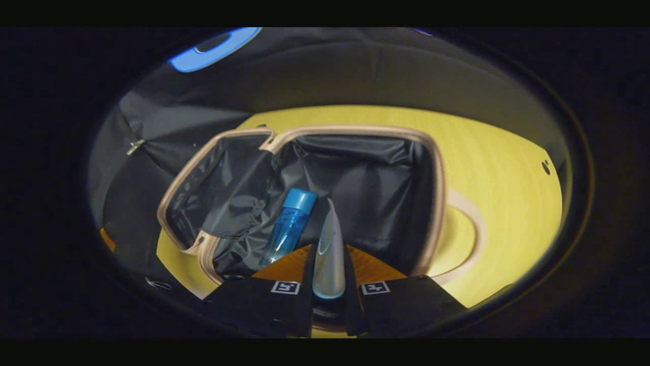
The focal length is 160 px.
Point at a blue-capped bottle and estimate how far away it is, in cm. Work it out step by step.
Location: (289, 225)
Endpoints: (275, 221), (302, 233)
Span in pixels = √((302 - 275)² + (233 - 221)²) = 30 px
Real span ≈ 3.6 cm
Distance = focal length · real span / span in pixels = 160 · 3.6 / 30 = 19.2 cm
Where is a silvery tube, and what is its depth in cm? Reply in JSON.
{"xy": [330, 254], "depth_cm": 10.9}
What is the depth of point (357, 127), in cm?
19.8
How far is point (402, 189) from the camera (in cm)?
18.7
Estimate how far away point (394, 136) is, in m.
0.183
